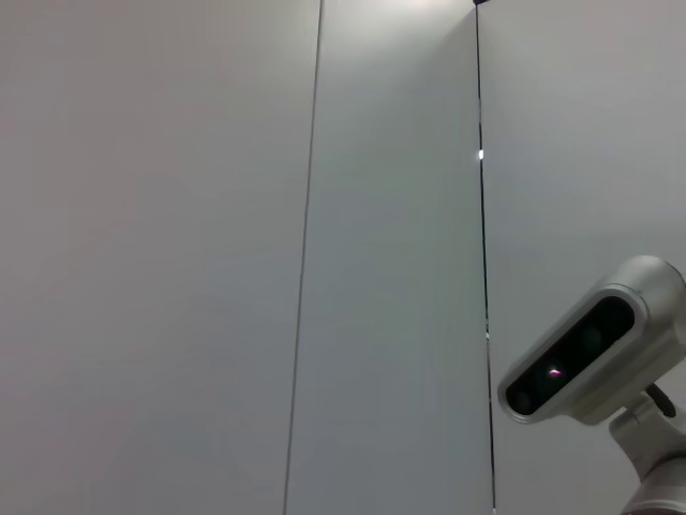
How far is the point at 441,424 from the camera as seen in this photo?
781 millimetres

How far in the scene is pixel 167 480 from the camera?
46.9 centimetres

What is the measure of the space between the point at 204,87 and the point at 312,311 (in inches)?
8.86

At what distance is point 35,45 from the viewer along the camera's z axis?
0.436 m

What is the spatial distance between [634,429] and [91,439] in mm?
360

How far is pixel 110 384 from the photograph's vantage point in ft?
1.457

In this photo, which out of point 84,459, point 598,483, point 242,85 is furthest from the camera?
point 598,483

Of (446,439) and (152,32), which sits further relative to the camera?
(446,439)

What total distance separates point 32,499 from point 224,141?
310 mm

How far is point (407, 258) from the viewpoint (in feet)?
2.546

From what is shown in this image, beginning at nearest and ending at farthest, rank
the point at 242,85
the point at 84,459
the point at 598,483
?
the point at 84,459 → the point at 242,85 → the point at 598,483

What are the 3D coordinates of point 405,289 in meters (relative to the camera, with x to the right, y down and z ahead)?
(0.081, 0.034, 0.762)

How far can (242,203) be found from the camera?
56.8 cm

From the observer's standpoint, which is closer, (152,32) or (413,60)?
(152,32)

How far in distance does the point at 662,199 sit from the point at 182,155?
20.99 inches

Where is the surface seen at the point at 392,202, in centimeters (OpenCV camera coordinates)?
(6.7, -6.9, 76.8)

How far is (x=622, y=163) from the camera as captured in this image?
786 mm

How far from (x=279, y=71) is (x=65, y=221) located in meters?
0.283

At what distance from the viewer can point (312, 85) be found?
0.674 metres

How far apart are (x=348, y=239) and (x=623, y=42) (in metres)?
0.452

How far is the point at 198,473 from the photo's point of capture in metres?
0.491

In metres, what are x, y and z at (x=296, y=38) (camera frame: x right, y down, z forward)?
(-0.040, -0.225, 0.664)
